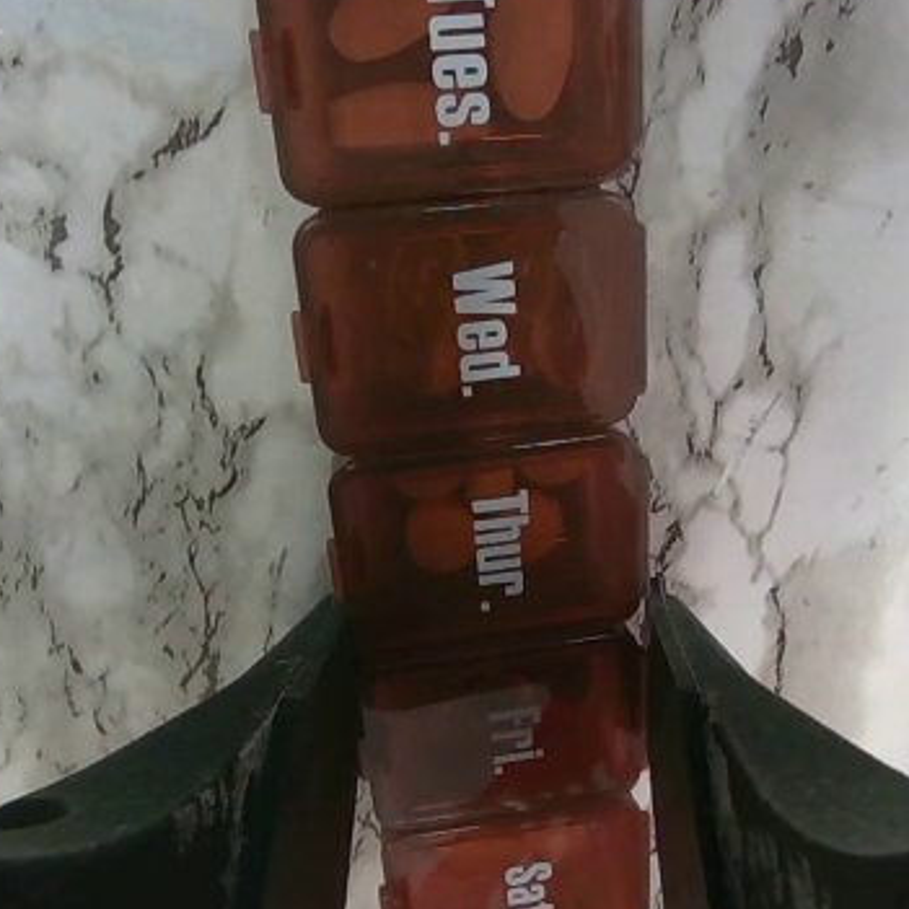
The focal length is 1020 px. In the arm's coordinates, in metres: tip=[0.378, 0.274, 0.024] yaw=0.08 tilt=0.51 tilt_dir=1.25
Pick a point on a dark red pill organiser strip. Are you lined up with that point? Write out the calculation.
Dark red pill organiser strip: pixel (446, 40)
Where the gripper would land: (506, 618)
Error right in the image ≈ -0.006 m
Error up in the image ≈ 0.078 m
Image right, in the arm's axes = (cos(yaw), sin(yaw)) = (cos(0.08), sin(0.08)) = (0.997, 0.080)
Image up, in the arm's axes = (-sin(yaw), cos(yaw)) = (-0.080, 0.997)
Move = error right × image right + error up × image up = -0.006 × (0.997, 0.080) + 0.078 × (-0.080, 0.997) = (-0.012, 0.077) m
New position = tip + move = (0.378, 0.274) + (-0.012, 0.077) = (0.366, 0.351) m
Distance to move = √((-0.012)² + 0.077²) = 0.078 m
Lined up (within 0.02 m)? 0.078 ≥ 0.02, so no
